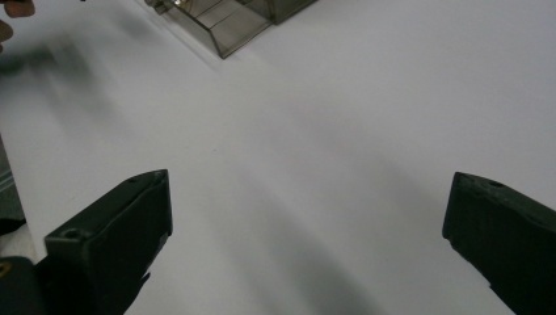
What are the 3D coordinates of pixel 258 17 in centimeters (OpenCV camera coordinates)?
(-1.8, -13.9, 28.3)

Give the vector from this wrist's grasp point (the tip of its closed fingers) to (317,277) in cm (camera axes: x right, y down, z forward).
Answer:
(1.3, 5.7, 3.9)

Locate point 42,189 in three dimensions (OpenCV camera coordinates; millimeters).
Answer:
(-178, 25, 215)

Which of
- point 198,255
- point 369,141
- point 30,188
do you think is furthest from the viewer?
point 30,188

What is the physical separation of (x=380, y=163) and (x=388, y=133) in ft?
0.080

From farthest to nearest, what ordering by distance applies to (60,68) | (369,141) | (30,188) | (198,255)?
(60,68) > (30,188) > (369,141) > (198,255)

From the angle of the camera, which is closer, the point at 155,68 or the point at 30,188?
the point at 30,188

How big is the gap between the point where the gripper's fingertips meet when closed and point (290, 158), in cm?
8.1

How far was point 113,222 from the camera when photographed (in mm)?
62

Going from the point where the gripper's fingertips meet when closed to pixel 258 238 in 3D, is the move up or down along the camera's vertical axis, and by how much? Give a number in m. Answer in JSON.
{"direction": "down", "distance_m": 0.041}

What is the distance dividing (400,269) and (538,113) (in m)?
0.137

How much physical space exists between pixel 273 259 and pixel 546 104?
198 mm

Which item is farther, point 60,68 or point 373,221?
point 60,68

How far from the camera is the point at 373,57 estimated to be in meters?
0.230

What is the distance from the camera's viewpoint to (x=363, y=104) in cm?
20.7

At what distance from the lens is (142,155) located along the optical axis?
216mm

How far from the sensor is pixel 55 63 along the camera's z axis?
30.0 centimetres

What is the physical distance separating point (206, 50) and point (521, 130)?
0.253 metres

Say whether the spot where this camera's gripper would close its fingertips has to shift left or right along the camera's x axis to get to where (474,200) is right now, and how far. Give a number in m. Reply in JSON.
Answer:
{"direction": "right", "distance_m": 0.046}

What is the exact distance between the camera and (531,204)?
6.9 cm

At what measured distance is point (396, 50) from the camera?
0.229 metres

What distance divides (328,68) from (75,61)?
0.264 m

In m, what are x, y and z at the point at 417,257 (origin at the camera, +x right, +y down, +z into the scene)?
(0.073, 0.053, 0.148)

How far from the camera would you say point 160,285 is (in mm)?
163

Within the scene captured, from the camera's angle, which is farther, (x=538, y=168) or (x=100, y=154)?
(x=100, y=154)

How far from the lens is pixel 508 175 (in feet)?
0.532

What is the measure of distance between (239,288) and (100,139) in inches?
6.67
